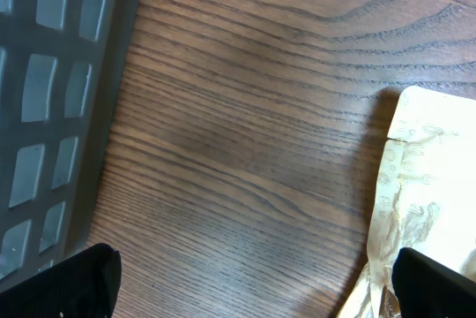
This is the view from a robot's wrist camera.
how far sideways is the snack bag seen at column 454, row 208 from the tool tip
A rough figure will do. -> Right: 9 cm
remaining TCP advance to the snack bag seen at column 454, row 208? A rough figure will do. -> 3 cm
